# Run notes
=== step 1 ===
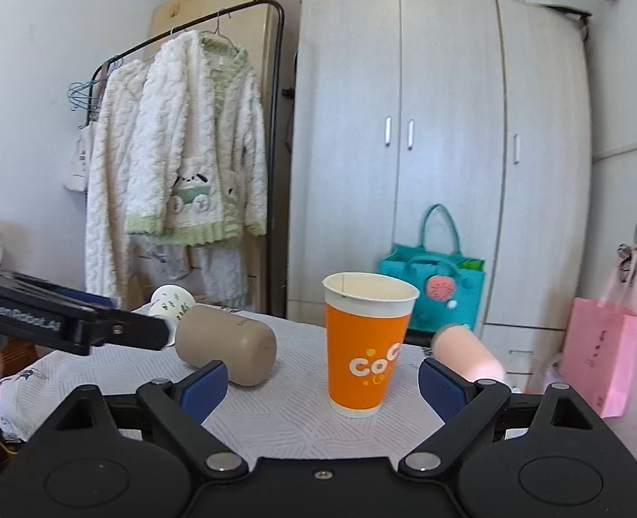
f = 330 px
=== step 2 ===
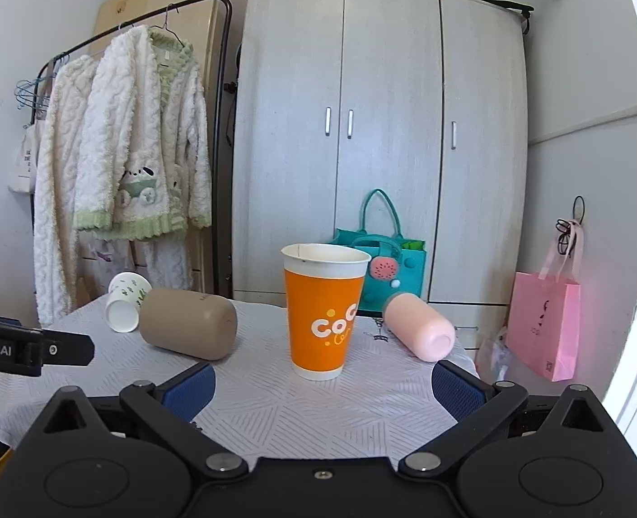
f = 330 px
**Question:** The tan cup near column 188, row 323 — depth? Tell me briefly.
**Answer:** About 0.346 metres from the camera.

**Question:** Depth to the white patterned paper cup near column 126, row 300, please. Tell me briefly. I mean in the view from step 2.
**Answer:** Somewhere near 0.402 metres.

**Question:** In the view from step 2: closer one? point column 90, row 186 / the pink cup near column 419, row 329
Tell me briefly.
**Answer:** The pink cup near column 419, row 329 is nearer.

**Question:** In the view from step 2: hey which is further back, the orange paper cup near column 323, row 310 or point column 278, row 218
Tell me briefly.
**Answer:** Point column 278, row 218 is further away.

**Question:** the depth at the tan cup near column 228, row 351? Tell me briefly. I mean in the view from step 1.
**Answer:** Maybe 0.341 metres.

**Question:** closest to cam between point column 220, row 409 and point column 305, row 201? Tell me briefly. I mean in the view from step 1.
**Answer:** Closer: point column 220, row 409

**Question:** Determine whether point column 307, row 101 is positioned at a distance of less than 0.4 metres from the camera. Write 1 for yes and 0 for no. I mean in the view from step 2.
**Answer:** 0

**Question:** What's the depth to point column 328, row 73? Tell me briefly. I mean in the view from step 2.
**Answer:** Depth: 1.027 metres.

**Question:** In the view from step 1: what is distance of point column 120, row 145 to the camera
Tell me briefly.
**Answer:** It's roughly 0.908 metres from the lens.

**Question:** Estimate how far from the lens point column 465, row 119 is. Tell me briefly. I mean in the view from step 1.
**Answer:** Roughly 0.953 metres.

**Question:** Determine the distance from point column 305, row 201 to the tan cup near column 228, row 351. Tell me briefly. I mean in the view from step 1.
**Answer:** Estimated: 0.839 metres.

